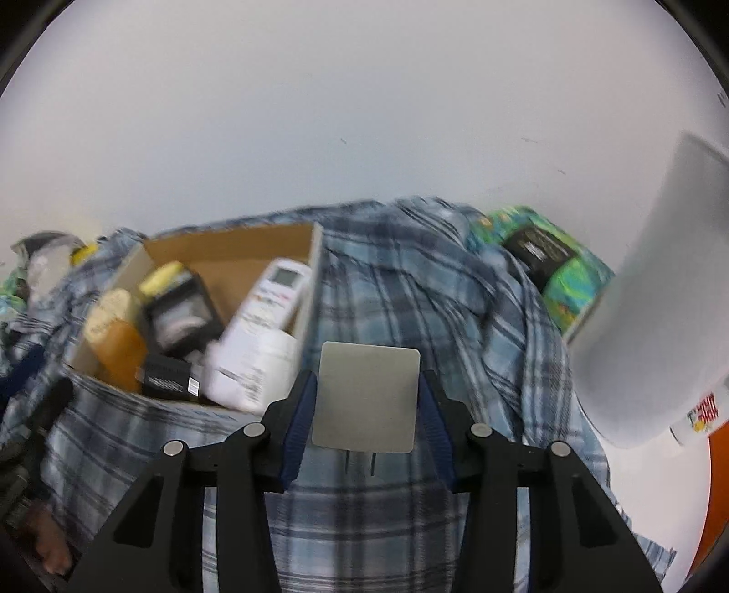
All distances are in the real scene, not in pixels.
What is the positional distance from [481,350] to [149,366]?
0.232 metres

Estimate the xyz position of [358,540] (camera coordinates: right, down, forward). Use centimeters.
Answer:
(-0.3, 13.7, 12.1)

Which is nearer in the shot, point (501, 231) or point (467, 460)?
point (467, 460)

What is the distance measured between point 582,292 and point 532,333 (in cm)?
6.7

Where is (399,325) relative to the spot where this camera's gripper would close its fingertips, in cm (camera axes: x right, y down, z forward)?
(2.8, -2.0, 8.9)

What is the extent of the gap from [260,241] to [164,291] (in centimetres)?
11.0

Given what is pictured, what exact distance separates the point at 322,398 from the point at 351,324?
11.7cm

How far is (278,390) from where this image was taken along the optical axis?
0.150 m

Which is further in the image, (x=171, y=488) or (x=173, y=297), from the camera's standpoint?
(x=173, y=297)

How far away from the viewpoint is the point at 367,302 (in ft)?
0.792

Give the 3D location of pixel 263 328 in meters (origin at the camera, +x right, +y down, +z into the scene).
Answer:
(-0.077, 0.018, 0.206)

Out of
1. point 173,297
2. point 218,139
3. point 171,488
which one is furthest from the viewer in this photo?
point 218,139

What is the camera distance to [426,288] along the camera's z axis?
0.233 m

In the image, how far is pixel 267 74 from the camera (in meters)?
0.218

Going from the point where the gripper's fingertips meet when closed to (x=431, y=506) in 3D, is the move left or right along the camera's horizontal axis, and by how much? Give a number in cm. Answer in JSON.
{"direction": "right", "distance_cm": 4.0}

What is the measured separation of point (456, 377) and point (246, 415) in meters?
0.141

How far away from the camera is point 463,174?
0.327 m

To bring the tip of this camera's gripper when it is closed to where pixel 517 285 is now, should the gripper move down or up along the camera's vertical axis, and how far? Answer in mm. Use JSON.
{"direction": "up", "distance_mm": 51}

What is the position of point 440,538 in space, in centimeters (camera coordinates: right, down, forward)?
(4.6, 13.7, 11.7)

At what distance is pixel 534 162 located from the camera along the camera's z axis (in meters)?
0.304

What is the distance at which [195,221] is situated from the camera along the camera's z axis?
1.152 feet

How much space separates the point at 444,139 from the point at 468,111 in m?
0.051

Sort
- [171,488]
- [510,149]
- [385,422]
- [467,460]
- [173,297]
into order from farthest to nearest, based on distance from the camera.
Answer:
[510,149] > [173,297] > [385,422] > [467,460] > [171,488]

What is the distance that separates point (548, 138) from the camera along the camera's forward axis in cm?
27.2

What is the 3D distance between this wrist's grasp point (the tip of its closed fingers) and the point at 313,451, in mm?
74

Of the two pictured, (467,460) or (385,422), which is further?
(385,422)

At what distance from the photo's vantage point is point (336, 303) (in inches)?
9.65
